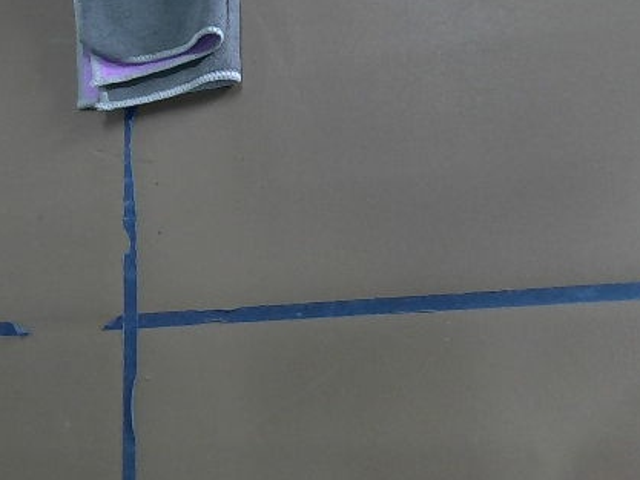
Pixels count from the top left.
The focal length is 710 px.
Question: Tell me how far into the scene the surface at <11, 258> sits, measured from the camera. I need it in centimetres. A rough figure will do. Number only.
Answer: 49

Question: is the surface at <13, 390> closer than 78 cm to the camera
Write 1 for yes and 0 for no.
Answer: 1

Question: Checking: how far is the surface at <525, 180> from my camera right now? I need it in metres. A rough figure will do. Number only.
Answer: 0.43

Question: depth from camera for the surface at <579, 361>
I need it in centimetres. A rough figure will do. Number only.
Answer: 41

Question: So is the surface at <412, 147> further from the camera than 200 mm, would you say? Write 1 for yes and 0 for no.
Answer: 1

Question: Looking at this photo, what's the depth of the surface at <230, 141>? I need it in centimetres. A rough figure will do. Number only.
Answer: 47

